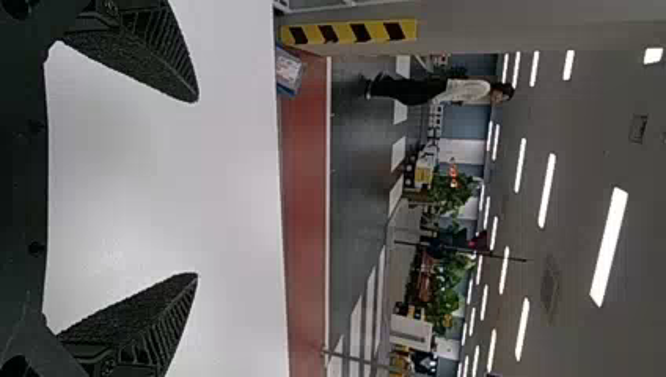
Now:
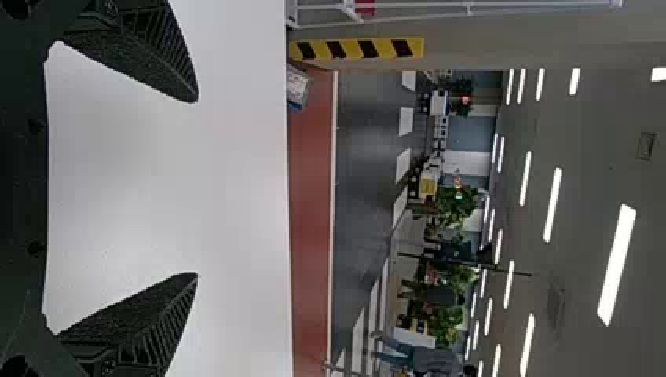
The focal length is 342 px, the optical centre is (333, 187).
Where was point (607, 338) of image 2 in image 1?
[600, 318]
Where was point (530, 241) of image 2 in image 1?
[524, 227]
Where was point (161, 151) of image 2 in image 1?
[145, 101]
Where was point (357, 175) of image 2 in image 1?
[352, 163]
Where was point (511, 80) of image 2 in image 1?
[506, 65]
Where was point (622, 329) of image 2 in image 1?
[615, 308]
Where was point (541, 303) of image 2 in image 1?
[535, 287]
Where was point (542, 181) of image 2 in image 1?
[536, 168]
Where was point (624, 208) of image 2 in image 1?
[616, 190]
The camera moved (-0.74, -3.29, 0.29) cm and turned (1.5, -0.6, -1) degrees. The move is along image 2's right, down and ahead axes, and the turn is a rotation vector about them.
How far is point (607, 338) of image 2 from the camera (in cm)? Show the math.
Match in image 1: (600, 318)
Lens distortion: small
Corrected for the turn = (600, 318) rotated by (-1.5, 0.6, 1) degrees = (606, 334)
Parallax in y = 334 - 338 = -4 px, too small to triangulate
Estimated depth ≈ 348.4 cm
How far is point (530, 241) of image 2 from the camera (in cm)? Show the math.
Match in image 1: (524, 227)
Lens distortion: small
Corrected for the turn = (524, 227) rotated by (-1.5, 0.6, 1) degrees = (529, 240)
Parallax in x = 529 - 530 = -1 px, too small to triangulate
Estimated depth ≈ 699.1 cm
